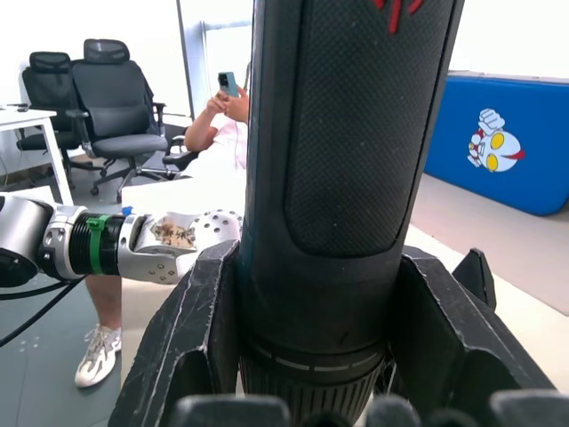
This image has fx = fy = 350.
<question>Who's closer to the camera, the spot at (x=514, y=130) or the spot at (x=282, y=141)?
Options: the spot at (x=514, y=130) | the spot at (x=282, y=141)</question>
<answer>the spot at (x=282, y=141)</answer>
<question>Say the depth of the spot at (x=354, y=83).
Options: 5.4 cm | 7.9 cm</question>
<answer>5.4 cm</answer>
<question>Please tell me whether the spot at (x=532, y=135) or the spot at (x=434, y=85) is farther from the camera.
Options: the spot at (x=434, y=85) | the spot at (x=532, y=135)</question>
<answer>the spot at (x=532, y=135)</answer>
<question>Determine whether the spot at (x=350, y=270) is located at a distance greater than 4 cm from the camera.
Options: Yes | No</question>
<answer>Yes</answer>
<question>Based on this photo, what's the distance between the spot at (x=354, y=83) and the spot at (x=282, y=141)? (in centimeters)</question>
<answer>1.5 cm</answer>
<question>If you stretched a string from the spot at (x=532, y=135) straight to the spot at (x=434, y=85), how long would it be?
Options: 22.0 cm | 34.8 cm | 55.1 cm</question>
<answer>55.1 cm</answer>
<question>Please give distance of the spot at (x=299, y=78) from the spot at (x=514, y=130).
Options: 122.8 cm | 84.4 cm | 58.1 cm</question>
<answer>58.1 cm</answer>
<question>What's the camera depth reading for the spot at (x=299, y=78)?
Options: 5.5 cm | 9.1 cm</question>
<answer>5.5 cm</answer>
